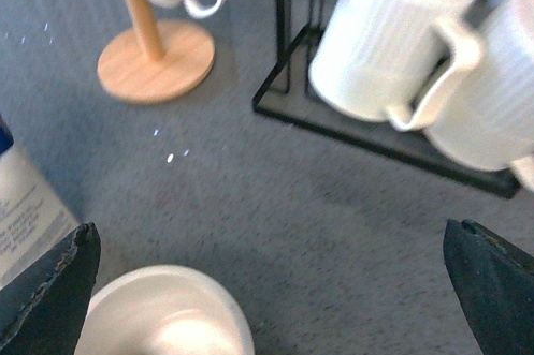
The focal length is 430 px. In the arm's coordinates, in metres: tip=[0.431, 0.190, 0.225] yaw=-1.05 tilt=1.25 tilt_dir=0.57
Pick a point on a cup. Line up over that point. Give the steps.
Cup: at (163, 329)
Where the gripper would land: below the image
Gap right in the image ≈ -0.074 m
Gap up in the image ≈ 0.039 m
Image right, in the arm's axes = (cos(yaw), sin(yaw)) = (cos(-1.05), sin(-1.05)) = (0.498, -0.867)
Image up, in the arm's axes = (-sin(yaw), cos(yaw)) = (0.867, 0.498)
Move = gap right * image right + gap up * image up = -0.074 * (0.498, -0.867) + 0.039 * (0.867, 0.498) = (-0.003, 0.084) m
New position = tip + move = (0.431, 0.190) + (-0.003, 0.084) = (0.428, 0.274) m
Distance to move = sqrt((-0.003)^2 + 0.084^2) = 0.084 m
Already lined up (within 0.02 m)? 0.084 >= 0.02, so no
